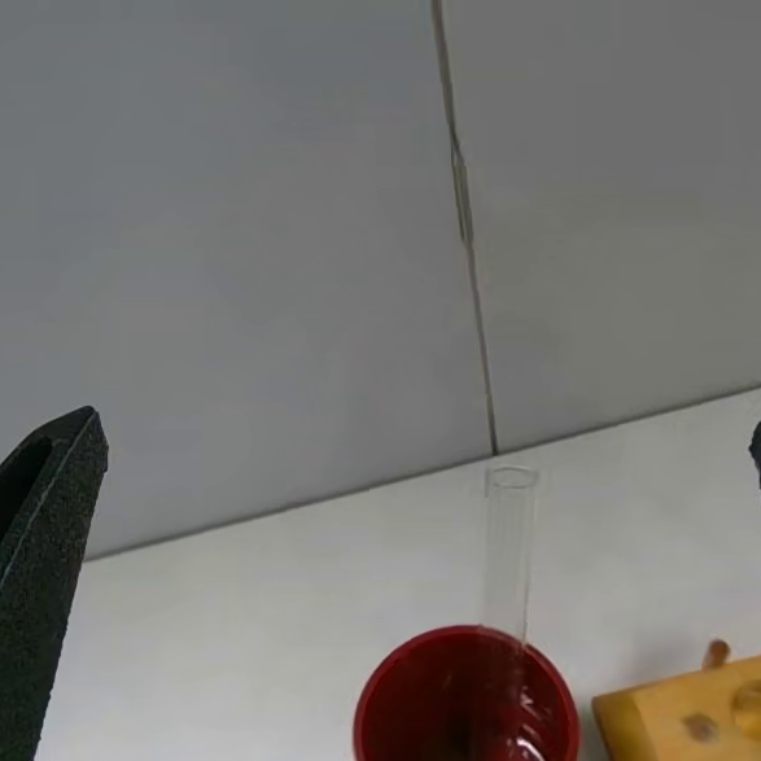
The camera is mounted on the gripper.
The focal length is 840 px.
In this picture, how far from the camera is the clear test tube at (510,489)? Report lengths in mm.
I'd estimate 470 millimeters.
